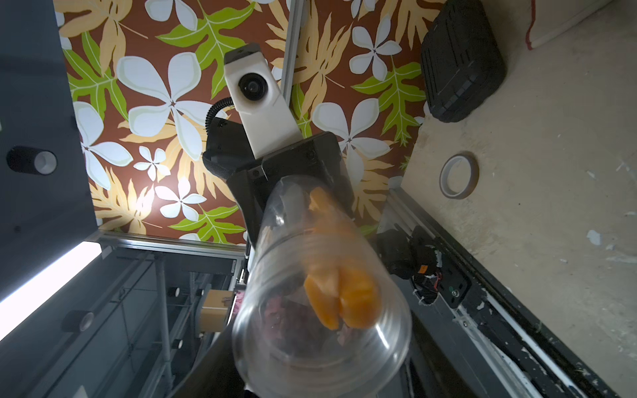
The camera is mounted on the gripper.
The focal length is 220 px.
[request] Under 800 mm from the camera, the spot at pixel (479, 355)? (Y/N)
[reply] Y
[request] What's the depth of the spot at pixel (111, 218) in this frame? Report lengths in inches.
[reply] Estimated at 27.6 in.
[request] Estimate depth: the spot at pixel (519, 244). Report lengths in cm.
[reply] Roughly 35.4 cm.
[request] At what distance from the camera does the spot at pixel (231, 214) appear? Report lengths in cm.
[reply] Maybe 74.3 cm.
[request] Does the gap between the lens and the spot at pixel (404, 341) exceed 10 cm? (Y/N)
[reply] N
